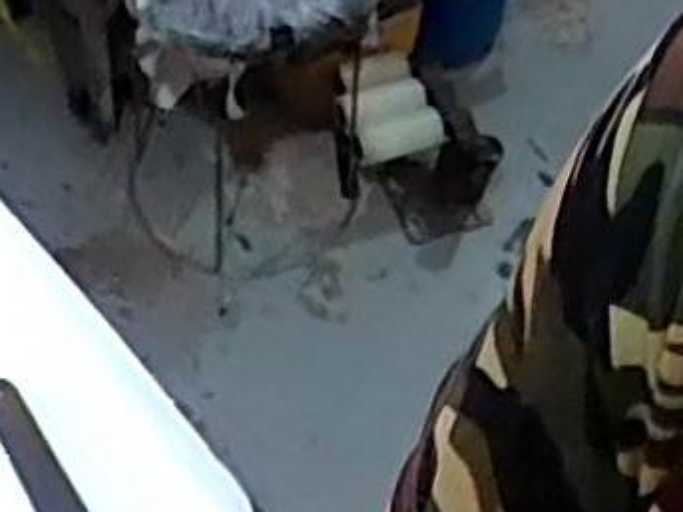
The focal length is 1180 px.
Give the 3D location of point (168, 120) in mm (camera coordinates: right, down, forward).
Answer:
(-268, -210, 1814)

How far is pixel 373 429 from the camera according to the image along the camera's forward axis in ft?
5.23

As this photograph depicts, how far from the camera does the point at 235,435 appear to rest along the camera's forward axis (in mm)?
1548

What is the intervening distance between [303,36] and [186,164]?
1.645 ft

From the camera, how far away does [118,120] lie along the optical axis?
1.82 m

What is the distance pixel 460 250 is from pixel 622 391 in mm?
1410

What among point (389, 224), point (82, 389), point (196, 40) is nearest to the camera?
point (82, 389)

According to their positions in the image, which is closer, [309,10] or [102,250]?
[309,10]

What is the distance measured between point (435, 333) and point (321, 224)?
227mm

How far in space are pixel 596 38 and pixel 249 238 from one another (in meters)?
0.68

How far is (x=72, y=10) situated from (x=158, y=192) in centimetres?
30.8

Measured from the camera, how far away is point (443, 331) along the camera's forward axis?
5.461 feet

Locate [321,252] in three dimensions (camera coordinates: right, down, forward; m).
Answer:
(-0.029, -0.006, 1.681)

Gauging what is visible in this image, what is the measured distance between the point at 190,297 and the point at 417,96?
41.8 centimetres

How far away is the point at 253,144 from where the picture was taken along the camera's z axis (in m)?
1.80

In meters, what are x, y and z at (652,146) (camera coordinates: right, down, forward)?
(0.072, -0.026, 0.282)

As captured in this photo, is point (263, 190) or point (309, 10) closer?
point (309, 10)

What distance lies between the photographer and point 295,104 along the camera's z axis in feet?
5.72

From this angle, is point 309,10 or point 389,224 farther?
point 389,224

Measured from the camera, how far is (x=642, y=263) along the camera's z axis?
0.29 meters

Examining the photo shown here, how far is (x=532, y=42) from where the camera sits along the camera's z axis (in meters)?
1.89

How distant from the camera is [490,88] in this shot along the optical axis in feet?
6.12

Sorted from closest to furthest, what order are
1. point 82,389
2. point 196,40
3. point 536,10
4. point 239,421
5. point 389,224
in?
point 82,389 < point 196,40 < point 239,421 < point 389,224 < point 536,10
